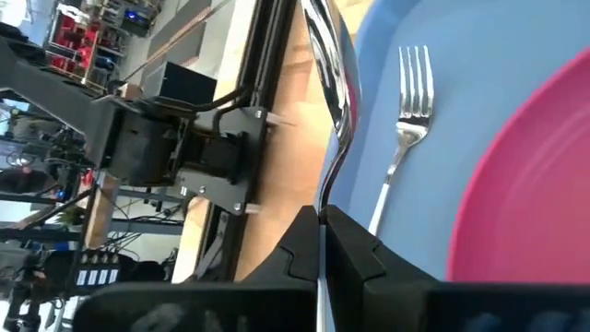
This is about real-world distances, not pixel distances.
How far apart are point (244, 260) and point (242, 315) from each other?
33.7 centimetres

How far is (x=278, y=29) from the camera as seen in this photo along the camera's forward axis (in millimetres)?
358

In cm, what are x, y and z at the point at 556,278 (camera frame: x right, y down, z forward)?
(11.3, 4.9, 12.8)

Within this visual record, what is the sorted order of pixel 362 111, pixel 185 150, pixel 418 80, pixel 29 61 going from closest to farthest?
pixel 418 80 < pixel 362 111 < pixel 185 150 < pixel 29 61

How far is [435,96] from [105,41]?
17.104 ft

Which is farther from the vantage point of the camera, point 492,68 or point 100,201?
point 100,201

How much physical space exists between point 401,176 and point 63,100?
1.153 ft

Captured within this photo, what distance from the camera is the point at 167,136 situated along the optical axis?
299 millimetres

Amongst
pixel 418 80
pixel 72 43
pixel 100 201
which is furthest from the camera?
pixel 72 43

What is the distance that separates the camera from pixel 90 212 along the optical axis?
135.0 centimetres

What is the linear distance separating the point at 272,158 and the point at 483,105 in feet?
0.72

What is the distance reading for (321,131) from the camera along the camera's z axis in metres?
0.28

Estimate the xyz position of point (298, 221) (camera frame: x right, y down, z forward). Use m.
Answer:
(0.001, 0.016, 0.084)

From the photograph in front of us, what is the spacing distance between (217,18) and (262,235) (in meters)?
2.62

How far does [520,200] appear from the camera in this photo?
0.452ft

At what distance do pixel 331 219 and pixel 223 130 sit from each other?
12.65 inches

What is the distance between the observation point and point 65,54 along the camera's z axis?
4.11m

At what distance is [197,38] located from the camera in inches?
109.47

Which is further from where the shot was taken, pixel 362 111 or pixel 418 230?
pixel 362 111

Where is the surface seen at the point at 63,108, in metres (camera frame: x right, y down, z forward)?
(-0.249, -0.062, 0.319)

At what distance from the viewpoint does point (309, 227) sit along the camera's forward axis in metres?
0.08

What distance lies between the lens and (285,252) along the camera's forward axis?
6.6cm

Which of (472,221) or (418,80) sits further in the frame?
(418,80)
